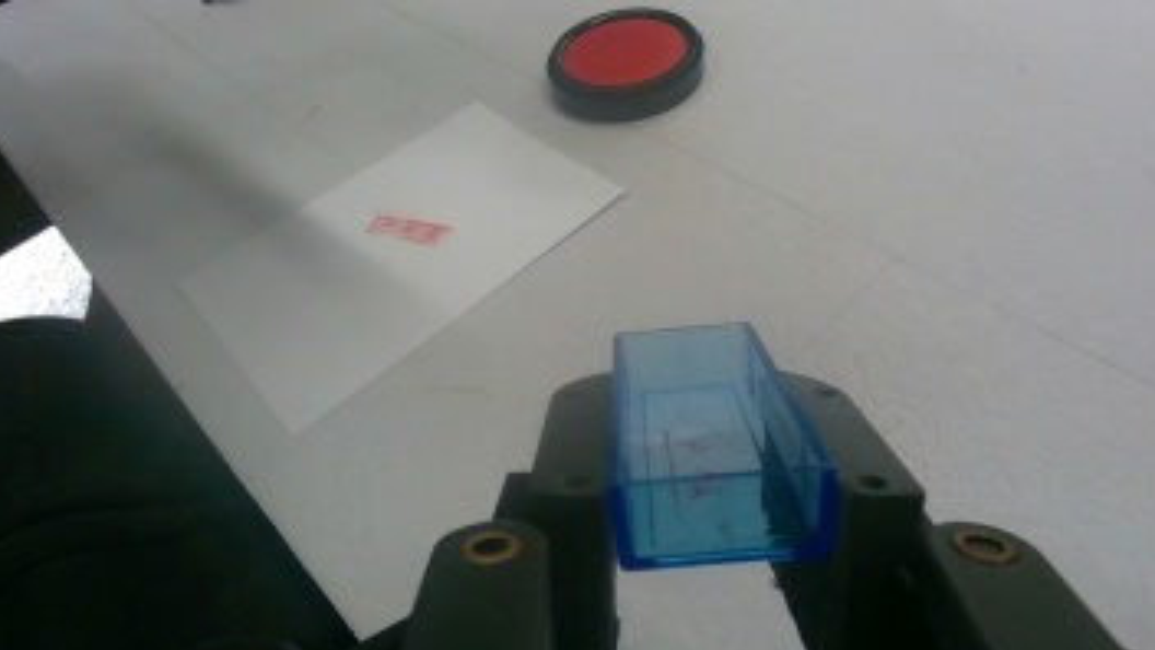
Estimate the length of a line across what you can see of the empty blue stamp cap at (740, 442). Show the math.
Actual size: about 2.4 cm
Edge pixels: (611, 451), (821, 438)
Size in pixels = sqrt((821 - 611)^2 + (451 - 438)^2) = 210 px
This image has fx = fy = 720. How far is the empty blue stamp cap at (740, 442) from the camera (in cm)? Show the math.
Depth = focal length * actual size / size in pixels = 720 * 2.4 / 210 = 8.2 cm
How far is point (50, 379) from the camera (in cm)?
25.9
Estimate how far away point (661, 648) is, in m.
0.18
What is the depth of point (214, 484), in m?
0.22
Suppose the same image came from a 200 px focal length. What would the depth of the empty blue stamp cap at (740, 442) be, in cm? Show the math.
Depth = focal length * actual size / size in pixels = 200 * 2.4 / 210 = 2.3 cm
